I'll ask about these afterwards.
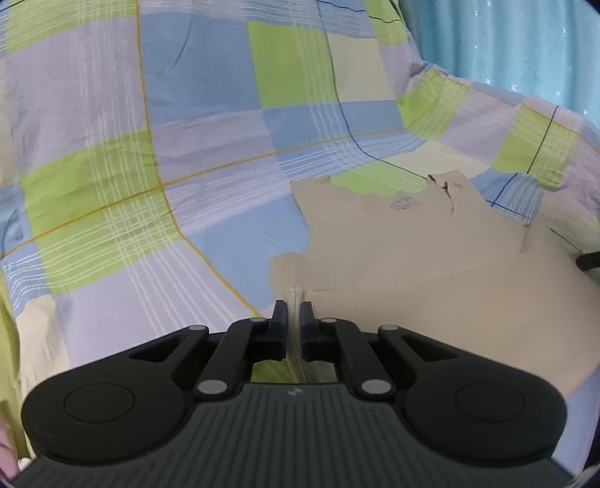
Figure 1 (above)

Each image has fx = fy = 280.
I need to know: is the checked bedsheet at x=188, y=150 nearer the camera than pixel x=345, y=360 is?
no
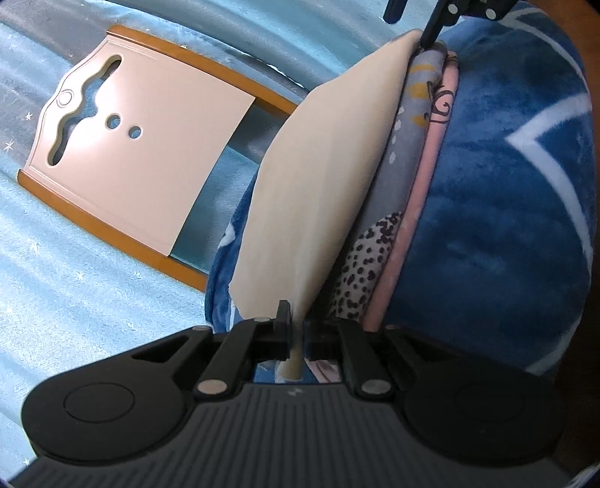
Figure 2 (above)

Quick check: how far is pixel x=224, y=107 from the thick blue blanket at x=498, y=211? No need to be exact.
approximately 470 millimeters
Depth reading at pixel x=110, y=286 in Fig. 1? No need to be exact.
approximately 231 millimeters
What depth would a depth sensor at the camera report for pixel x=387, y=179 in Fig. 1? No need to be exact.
approximately 406 millimeters
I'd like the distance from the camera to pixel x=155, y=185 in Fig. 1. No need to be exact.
approximately 287 millimeters
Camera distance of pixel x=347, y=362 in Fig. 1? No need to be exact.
approximately 72 millimeters
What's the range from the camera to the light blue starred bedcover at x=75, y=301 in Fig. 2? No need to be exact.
approximately 327 millimeters
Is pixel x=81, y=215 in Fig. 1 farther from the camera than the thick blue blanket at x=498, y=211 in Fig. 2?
yes
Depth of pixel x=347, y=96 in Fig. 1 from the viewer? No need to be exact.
approximately 474 millimeters
